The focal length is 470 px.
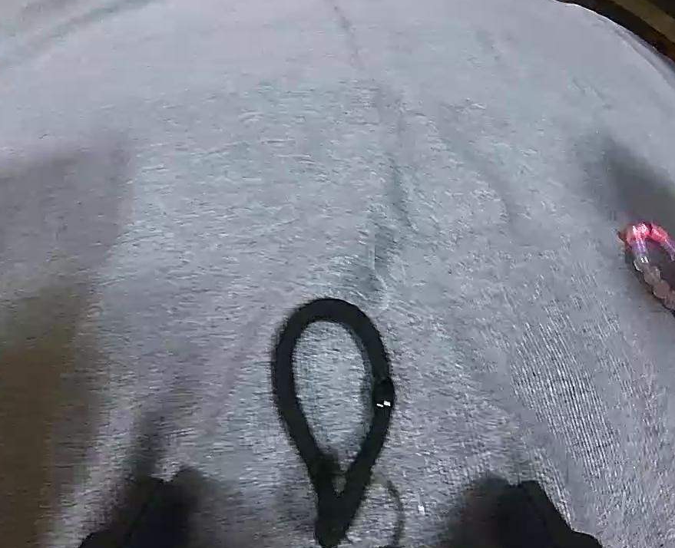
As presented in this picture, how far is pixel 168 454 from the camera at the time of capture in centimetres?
11.0

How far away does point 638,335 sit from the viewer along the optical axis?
149 millimetres

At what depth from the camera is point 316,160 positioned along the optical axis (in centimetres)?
18.5

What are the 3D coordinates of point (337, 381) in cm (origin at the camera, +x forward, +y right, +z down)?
(12.7, 0.0, 2.9)

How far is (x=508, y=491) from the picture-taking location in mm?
108

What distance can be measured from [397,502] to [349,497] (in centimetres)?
1.2

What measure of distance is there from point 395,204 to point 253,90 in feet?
0.333

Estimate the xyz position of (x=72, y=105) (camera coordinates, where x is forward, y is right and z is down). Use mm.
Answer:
(214, -139, -96)

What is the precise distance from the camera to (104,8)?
1.041ft

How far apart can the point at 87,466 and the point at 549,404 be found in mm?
133

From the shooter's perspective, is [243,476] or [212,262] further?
[212,262]

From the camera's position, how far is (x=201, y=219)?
0.164 m

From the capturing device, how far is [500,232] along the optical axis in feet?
0.559

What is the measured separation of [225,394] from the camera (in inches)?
4.82

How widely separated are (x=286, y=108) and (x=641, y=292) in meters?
0.172

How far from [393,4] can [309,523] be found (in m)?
0.371

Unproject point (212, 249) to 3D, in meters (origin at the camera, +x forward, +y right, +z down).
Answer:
(0.155, -0.042, -0.009)

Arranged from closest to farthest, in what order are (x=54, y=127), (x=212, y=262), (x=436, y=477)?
(x=436, y=477), (x=212, y=262), (x=54, y=127)

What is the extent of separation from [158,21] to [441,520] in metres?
0.350

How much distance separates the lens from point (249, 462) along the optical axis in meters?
0.111

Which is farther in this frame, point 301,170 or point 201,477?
point 301,170

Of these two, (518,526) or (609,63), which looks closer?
(518,526)

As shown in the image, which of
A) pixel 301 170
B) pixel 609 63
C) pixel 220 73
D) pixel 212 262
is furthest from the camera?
pixel 609 63
